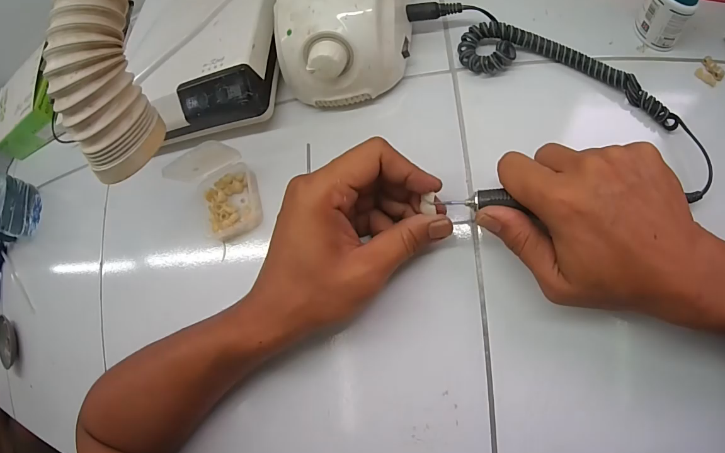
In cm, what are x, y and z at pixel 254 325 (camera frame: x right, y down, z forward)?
(-6.8, 6.1, 23.0)

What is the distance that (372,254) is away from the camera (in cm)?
22.7

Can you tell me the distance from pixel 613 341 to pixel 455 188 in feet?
0.53

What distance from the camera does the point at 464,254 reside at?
0.26 metres

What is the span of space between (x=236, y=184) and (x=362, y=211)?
0.12m

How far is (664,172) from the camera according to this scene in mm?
175

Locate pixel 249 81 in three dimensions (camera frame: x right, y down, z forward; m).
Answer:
(-0.091, -0.111, 0.278)

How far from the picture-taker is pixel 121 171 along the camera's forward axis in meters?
0.21

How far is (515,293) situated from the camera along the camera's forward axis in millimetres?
248

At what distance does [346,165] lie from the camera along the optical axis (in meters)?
0.22

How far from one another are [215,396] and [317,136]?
227 millimetres

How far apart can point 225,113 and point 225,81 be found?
2.8 cm

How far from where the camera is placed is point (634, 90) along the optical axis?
0.764 ft

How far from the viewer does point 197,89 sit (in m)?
0.29

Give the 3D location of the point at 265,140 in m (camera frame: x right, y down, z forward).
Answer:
(-0.086, -0.074, 0.327)

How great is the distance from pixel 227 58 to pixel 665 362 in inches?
16.00

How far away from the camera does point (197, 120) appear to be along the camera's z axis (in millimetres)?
304
